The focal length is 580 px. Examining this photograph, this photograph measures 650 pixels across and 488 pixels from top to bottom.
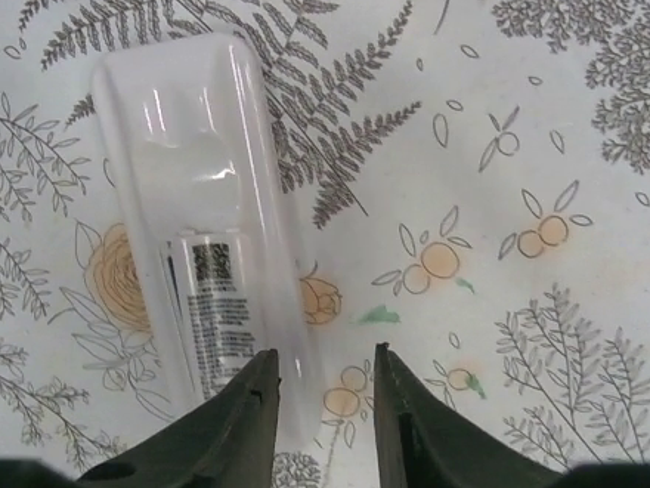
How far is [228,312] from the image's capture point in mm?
174

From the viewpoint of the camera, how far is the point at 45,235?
0.645ft

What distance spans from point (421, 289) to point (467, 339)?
0.02 metres

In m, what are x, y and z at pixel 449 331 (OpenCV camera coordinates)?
(0.042, 0.030, 0.194)

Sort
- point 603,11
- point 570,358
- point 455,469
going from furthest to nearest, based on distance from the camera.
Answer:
point 570,358, point 603,11, point 455,469

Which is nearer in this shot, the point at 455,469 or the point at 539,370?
the point at 455,469

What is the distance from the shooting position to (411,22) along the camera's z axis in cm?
17.4

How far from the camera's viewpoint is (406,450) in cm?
8.4

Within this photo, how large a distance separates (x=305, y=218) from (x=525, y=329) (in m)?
0.08

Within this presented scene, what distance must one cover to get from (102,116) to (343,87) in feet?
0.23

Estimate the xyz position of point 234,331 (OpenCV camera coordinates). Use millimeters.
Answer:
(-28, 27, 175)

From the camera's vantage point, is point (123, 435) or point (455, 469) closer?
point (455, 469)

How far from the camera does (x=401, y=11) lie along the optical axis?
174mm

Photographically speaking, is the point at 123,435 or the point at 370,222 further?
the point at 123,435

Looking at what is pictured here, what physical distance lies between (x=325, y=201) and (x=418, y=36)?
56mm

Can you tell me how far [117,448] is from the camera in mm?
213

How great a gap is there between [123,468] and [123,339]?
0.14m

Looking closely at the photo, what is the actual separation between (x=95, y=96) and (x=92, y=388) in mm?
103

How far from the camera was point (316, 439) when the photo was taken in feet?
0.68

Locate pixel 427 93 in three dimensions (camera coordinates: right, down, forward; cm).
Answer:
(3.1, -4.5, 17.8)

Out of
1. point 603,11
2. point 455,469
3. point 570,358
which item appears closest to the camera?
point 455,469

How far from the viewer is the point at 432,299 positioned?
0.630ft

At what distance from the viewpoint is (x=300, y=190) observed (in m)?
0.19
